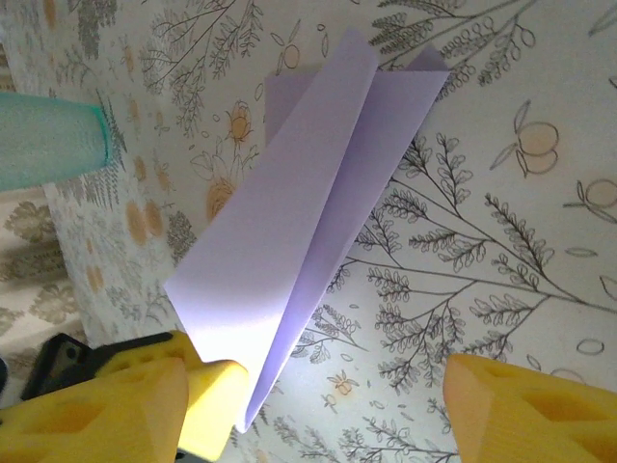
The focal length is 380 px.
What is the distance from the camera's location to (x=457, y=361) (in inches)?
3.39

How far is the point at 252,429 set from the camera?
25.4 cm

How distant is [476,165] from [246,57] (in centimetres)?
11.8

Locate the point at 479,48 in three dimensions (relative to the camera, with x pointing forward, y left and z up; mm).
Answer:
(104, -47, 51)

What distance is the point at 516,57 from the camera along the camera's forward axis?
0.10 m

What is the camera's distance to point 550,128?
0.315 feet

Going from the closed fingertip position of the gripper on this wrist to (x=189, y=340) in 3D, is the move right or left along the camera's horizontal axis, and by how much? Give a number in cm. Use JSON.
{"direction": "left", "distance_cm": 5.7}

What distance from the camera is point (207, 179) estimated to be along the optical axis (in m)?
0.22

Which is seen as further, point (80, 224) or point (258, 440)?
point (80, 224)

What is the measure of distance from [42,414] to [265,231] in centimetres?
8.0

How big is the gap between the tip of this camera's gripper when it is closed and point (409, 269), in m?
0.06

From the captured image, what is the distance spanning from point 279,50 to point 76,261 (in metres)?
0.50

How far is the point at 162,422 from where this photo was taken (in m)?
0.08

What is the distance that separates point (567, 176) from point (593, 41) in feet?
0.10

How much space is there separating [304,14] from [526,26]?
0.08m

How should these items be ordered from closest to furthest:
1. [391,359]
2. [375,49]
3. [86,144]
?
[375,49] < [391,359] < [86,144]

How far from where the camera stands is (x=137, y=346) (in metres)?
0.17

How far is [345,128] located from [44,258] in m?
0.68

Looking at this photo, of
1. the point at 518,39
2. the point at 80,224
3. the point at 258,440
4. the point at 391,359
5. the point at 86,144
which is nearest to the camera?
the point at 518,39

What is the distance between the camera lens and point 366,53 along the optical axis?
124 mm

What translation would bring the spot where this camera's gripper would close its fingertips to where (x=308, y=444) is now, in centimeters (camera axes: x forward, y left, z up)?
(11.5, 0.3, -8.3)

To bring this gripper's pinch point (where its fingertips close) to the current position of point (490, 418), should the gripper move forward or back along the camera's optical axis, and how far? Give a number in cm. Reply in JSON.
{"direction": "back", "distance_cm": 2.1}

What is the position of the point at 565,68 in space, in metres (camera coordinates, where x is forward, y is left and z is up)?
(0.091, -0.062, 0.040)

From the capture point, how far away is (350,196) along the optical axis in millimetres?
143

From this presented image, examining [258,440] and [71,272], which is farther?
[71,272]

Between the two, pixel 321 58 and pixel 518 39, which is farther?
pixel 321 58

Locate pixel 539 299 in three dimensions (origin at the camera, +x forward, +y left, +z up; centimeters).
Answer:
(10.7, -6.6, -2.0)
